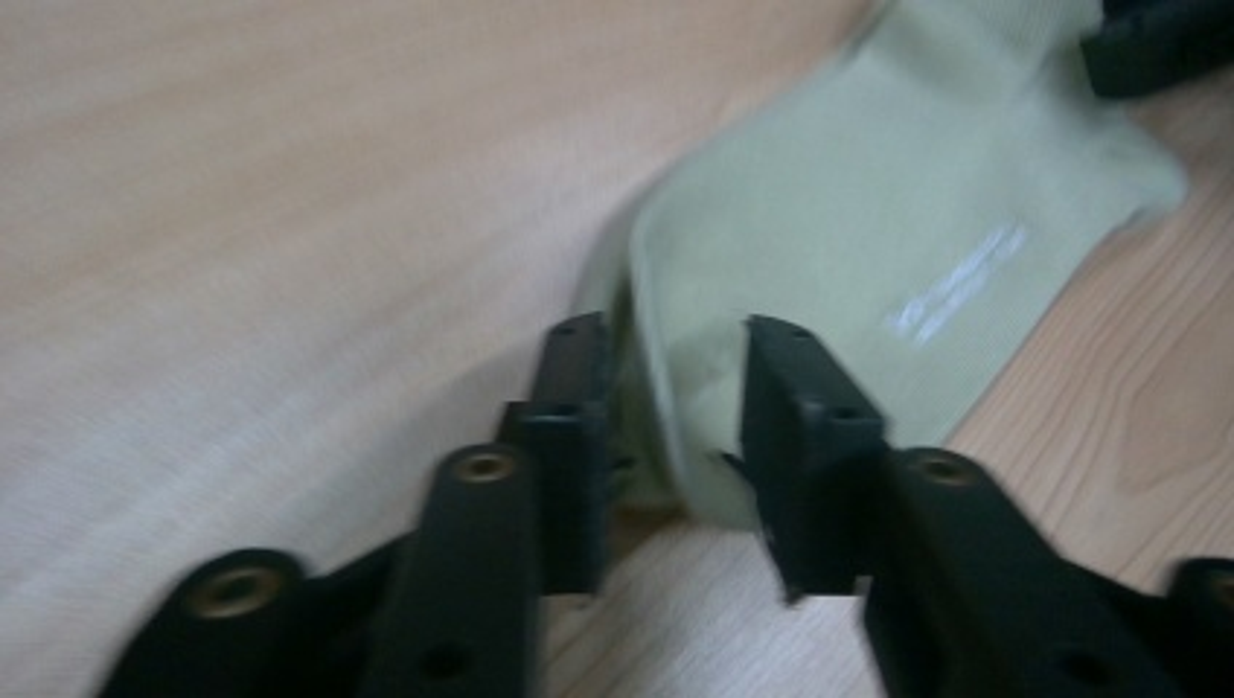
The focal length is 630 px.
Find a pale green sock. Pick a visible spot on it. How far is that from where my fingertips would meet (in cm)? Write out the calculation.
Where the fingertips would meet: pixel (671, 391), depth ≈ 11.4 cm
Pale green sock: pixel (889, 216), depth ≈ 15.2 cm
Forward = object depth − fingertip depth = 15.2 − 11.4 = 3.8 cm
Right of the fingertips ≈ 5.6 cm
Down from the fingertips ≈ -4.0 cm
Distance = √(forward² + right² + down²) = √(3.8² + 5.6² + (-4.0)²) = 7.9 cm
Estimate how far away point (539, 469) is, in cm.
7.5
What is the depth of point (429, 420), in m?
0.12
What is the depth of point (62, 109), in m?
0.13
